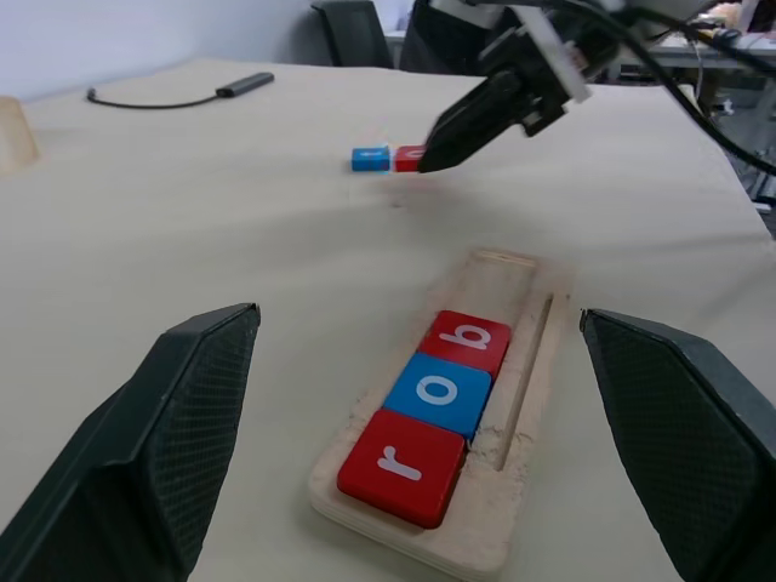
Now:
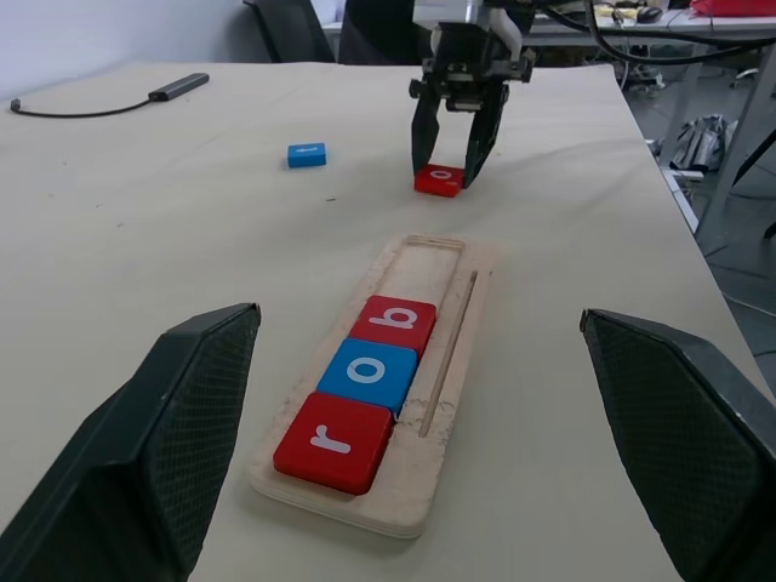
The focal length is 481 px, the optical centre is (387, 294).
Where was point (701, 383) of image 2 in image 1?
on the gripper
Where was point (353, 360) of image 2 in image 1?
[423, 378]
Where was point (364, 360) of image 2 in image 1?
[434, 379]
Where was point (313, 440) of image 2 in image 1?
[380, 462]
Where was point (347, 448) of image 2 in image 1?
[417, 474]
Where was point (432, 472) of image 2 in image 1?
[510, 512]
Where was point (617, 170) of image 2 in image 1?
[700, 196]
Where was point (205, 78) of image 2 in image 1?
[270, 77]
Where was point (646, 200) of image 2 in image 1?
[734, 230]
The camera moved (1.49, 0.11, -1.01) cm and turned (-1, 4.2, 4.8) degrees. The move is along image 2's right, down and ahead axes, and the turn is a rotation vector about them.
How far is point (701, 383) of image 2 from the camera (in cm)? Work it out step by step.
Same point in image 1: it moves with the camera, so can't triangulate
Estimated depth ~ 6.6 cm
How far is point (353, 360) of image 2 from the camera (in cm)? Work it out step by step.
Same point in image 1: (423, 378)
Lens distortion: small
Corrected for the turn = (423, 378) rotated by (1, -4.2, -4.8) degrees = (394, 367)
Disparity in x = 394 - 353 = 41 px
Pixels from centre = 394 - 387 = 7 px
Depth = (focal length * move right - pixels from centre * move ahead) / disparity = (481 * 1.49 - 7 * (-1.01)) / 41 = (716.69 - (-7.07)) / 41 = 723.76 / 41 = 17.7 cm
